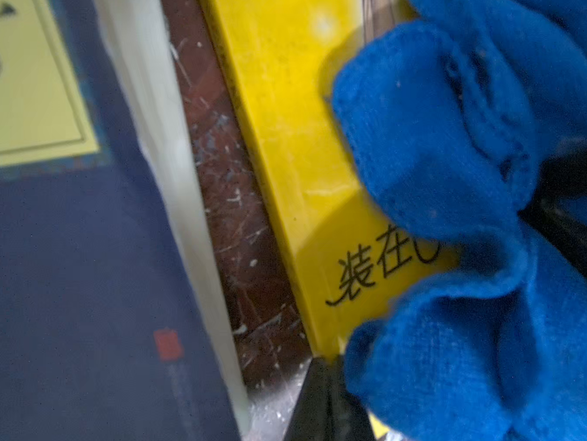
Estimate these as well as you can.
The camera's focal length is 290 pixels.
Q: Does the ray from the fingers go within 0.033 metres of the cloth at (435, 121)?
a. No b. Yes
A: a. No
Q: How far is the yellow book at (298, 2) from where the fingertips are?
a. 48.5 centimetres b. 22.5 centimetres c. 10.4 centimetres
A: c. 10.4 centimetres
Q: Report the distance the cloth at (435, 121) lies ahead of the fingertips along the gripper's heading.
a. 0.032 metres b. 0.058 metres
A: a. 0.032 metres
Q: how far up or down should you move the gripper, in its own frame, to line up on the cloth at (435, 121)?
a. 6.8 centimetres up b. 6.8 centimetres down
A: a. 6.8 centimetres up
